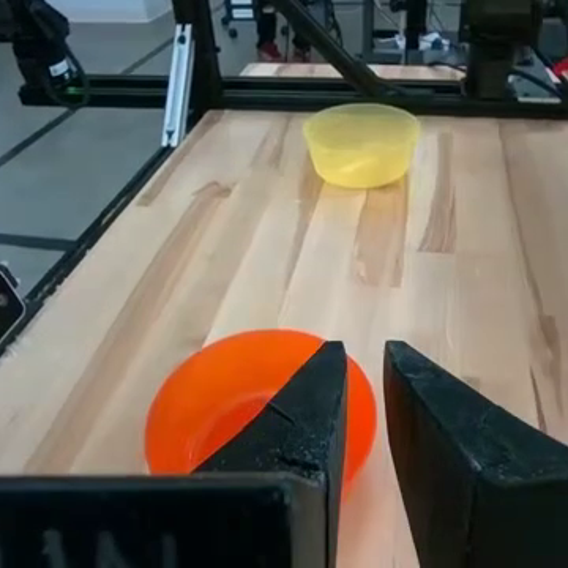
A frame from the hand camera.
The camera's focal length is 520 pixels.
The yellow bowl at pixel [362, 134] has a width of 10.3 centimeters.
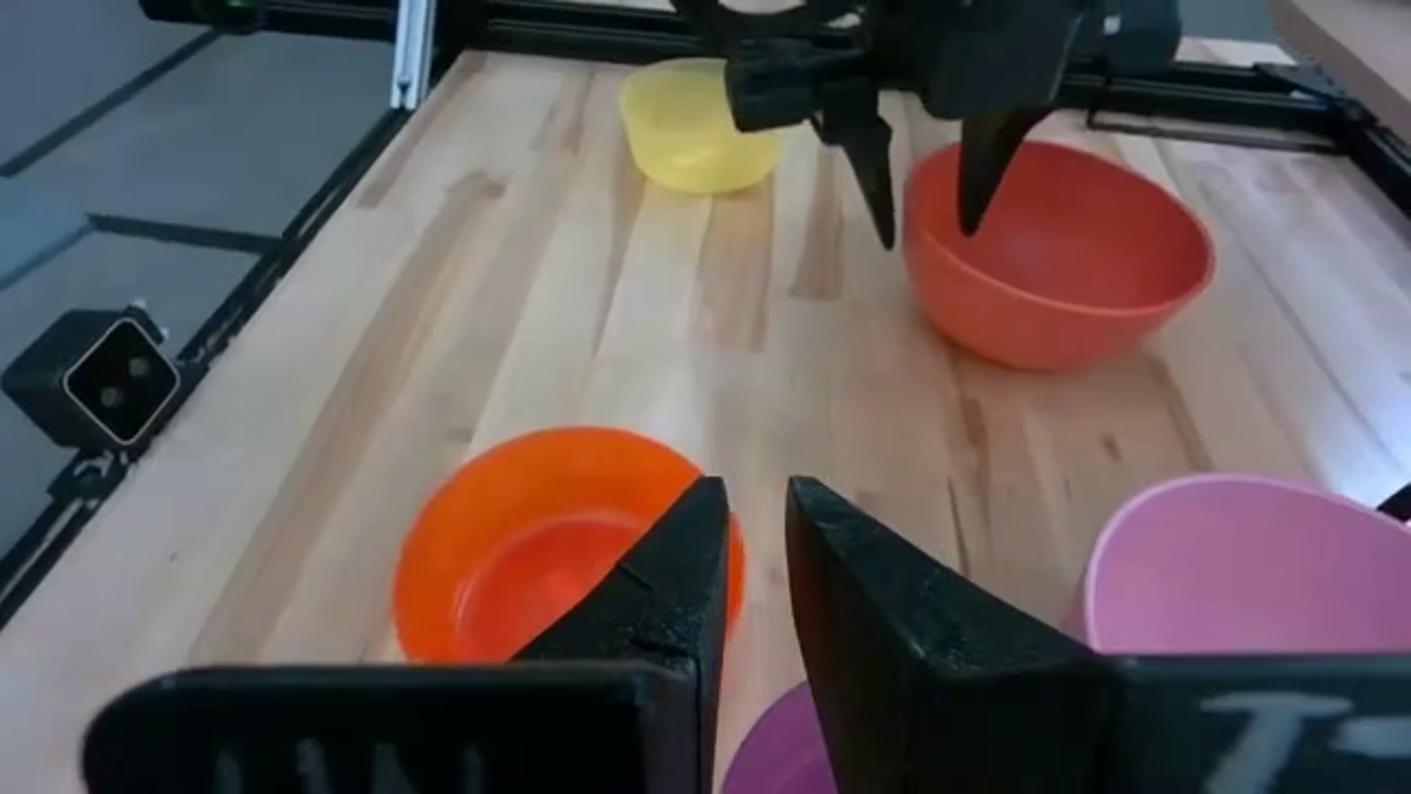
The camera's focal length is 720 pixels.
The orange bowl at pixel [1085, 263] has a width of 14.3 centimeters.
